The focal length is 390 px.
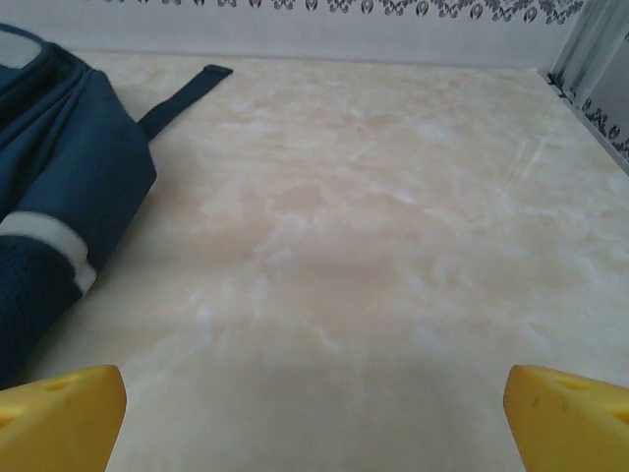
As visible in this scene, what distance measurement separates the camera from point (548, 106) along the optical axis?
1.190 ft

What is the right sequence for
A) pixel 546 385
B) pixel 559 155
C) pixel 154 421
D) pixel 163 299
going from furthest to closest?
pixel 559 155, pixel 163 299, pixel 154 421, pixel 546 385

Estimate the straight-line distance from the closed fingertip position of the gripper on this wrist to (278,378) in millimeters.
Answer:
91

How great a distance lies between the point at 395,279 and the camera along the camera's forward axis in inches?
8.63

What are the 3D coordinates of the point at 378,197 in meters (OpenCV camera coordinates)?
(0.044, -0.029, 0.265)

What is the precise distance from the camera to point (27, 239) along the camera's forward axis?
0.154m

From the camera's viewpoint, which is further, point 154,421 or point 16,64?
point 16,64

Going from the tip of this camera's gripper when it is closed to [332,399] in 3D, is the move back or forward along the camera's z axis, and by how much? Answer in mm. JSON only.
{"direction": "forward", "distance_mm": 80}

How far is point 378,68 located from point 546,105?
0.547 feet

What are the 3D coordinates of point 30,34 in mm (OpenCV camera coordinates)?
(-174, -126, 235)

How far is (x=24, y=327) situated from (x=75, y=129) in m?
0.107

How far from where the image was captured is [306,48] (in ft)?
1.421

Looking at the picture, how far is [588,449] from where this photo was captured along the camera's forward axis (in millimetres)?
68

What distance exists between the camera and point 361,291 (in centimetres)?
21.2

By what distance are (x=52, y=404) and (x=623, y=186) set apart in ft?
1.185

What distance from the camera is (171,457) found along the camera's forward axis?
0.506 feet

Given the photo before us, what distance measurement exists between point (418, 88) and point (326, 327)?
0.279m

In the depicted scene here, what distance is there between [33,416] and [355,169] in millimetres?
247

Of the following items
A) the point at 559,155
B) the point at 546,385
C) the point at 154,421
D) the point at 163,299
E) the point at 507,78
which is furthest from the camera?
the point at 507,78

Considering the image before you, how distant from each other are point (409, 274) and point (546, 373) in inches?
5.47

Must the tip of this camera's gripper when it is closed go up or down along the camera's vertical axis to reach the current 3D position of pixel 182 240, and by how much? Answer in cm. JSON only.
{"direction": "up", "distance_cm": 3.5}

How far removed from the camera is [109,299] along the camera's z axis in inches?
7.95

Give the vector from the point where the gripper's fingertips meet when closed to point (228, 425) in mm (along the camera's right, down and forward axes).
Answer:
(-37, 43, 70)

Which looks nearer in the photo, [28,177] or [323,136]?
[28,177]

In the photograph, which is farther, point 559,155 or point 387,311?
point 559,155

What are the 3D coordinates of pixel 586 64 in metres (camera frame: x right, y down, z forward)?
(0.301, -0.195, 0.424)

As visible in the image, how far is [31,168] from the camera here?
0.619 feet
